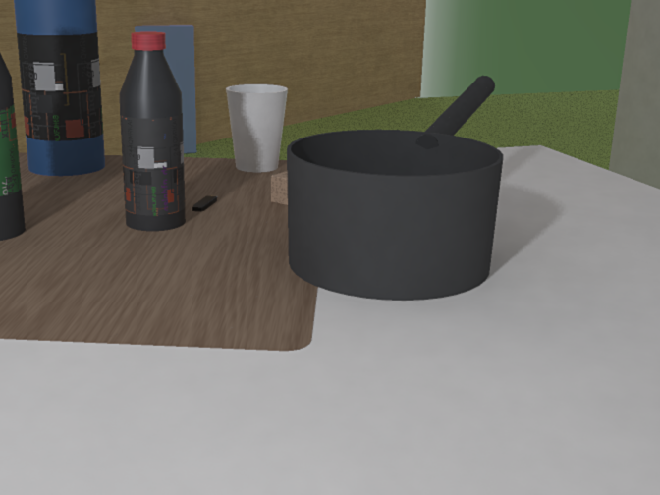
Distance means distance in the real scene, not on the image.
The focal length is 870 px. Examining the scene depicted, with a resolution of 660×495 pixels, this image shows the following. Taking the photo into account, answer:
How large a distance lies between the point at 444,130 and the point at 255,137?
0.928 ft

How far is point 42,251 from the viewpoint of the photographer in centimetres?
72.8

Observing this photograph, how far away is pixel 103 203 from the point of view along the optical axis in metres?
0.871

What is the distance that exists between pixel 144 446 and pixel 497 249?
16.20 inches

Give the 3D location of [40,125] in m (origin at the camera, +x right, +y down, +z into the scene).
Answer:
(-0.322, -0.136, 0.956)

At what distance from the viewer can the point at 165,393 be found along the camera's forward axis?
19.80 inches

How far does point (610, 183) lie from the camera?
39.36 inches

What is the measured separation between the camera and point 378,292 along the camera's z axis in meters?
0.647

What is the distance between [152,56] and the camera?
2.477 ft

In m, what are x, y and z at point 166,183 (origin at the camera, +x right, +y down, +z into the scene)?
(-0.147, -0.058, 0.780)

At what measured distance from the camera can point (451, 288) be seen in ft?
2.156

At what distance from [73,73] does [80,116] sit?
4.8 cm

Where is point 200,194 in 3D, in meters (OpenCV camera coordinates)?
(-0.136, -0.055, 0.911)

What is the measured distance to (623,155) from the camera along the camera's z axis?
2.814m

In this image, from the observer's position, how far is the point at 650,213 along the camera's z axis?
0.886m

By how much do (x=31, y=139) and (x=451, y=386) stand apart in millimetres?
638
